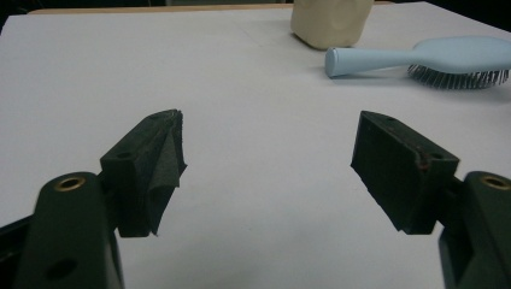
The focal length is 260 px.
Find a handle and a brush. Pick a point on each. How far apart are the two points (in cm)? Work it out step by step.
Handle: at (346, 60), depth ≈ 27.7 cm
Brush: at (462, 63), depth ≈ 27.6 cm
Offset across the image ≈ 12.4 cm
Depth offset = 27.7 − 27.6 = 0.1 cm
Straight-line distance = √(offset across the image² + depth offset²) = √(12.4² + 0.1²) = 12.4 cm
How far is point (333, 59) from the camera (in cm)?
27.8
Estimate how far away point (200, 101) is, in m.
0.233
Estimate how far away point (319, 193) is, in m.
0.171
